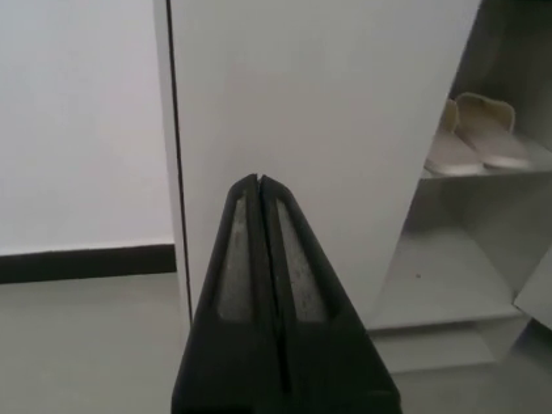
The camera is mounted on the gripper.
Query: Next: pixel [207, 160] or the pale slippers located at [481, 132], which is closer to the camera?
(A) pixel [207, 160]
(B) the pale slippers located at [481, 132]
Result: (A) pixel [207, 160]
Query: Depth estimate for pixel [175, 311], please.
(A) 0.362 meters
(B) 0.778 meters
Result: (B) 0.778 meters
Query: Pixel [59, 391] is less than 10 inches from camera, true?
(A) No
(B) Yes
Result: (A) No
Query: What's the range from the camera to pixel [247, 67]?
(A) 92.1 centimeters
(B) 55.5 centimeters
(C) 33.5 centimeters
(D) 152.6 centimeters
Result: (C) 33.5 centimeters
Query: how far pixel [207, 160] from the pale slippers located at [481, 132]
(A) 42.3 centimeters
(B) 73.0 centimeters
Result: (A) 42.3 centimeters
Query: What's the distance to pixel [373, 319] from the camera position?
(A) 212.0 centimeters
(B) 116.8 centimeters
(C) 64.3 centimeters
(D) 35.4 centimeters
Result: (C) 64.3 centimeters
